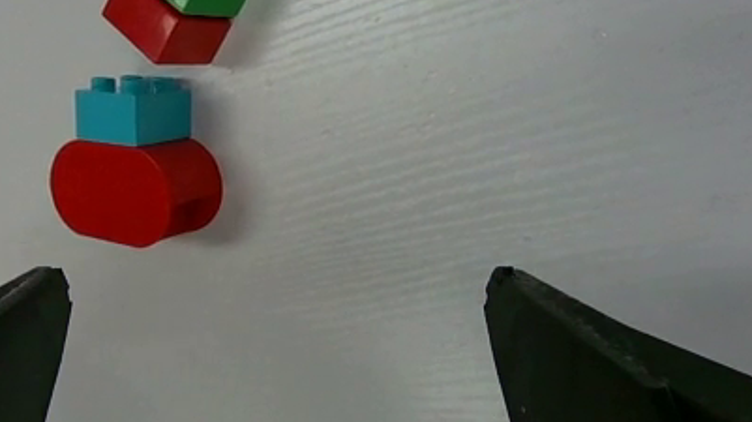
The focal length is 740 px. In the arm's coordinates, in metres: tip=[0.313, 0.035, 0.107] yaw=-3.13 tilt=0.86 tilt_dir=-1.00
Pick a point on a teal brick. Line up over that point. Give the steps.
Teal brick: at (149, 109)
Spot straight below the gripper: (454, 200)
Error right in the picture ≈ -0.108 m
Error up in the picture ≈ 0.027 m
Picture right, in the arm's axes = (cos(yaw), sin(yaw)) = (cos(-3.13), sin(-3.13)) = (-1.000, -0.012)
Picture up, in the arm's axes = (-sin(yaw), cos(yaw)) = (0.012, -1.000)
Move = error right * picture right + error up * picture up = -0.108 * (-1.000, -0.012) + 0.027 * (0.012, -1.000) = (0.108, -0.026) m
Goal = tip + move = (0.313, 0.035) + (0.108, -0.026) = (0.421, 0.009) m
Distance to move = sqrt(0.108^2 + (-0.026)^2) = 0.111 m
Already lined up (within 0.02 m)? 0.111 >= 0.02, so no
